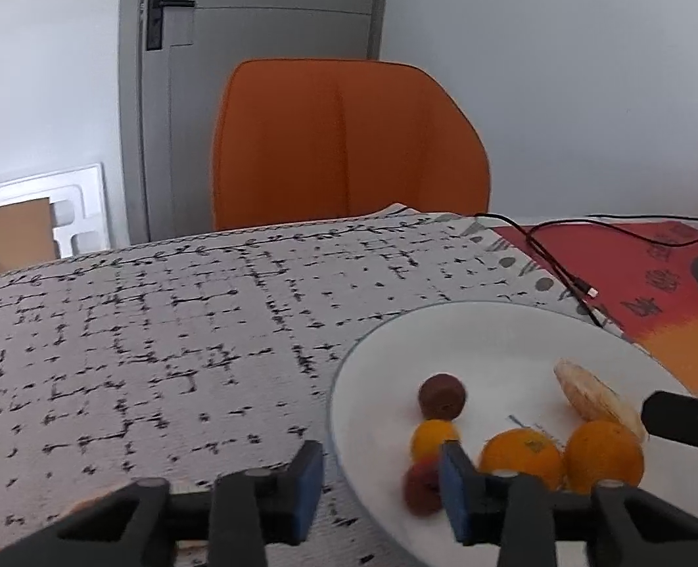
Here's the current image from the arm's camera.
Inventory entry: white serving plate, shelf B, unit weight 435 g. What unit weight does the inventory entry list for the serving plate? 435 g
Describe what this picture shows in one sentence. A gripper reaches over a table with a black-and-white patterned cloth and a white plate of small round fruit-like items, with an orange chair and a grey door behind.
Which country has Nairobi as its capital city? Kenya
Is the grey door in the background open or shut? Shut
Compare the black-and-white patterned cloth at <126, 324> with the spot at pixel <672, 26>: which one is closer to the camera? the black-and-white patterned cloth at <126, 324>
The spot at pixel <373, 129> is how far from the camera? 29.9 inches
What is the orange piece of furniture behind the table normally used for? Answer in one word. Sitting
